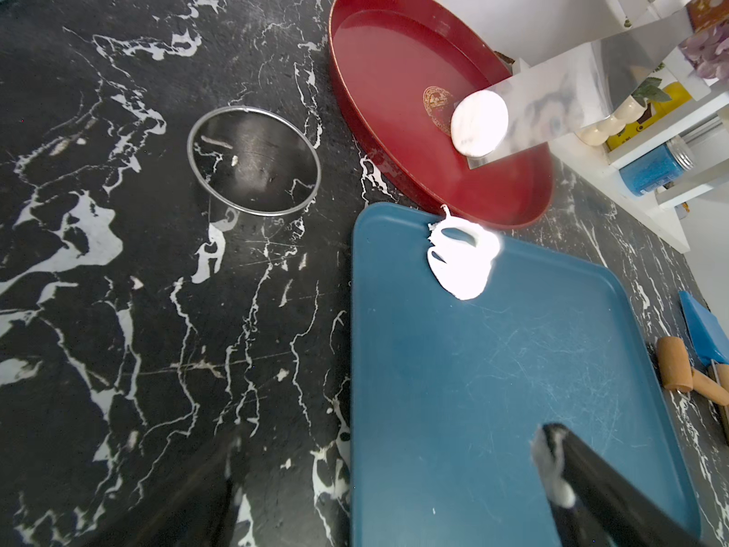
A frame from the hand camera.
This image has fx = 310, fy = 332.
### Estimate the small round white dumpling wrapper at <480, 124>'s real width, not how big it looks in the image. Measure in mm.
60 millimeters.

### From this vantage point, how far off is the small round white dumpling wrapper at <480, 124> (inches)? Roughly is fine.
13 inches.

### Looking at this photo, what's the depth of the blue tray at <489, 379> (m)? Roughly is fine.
0.24 meters.

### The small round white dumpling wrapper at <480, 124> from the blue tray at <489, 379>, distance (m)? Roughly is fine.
0.24 meters.

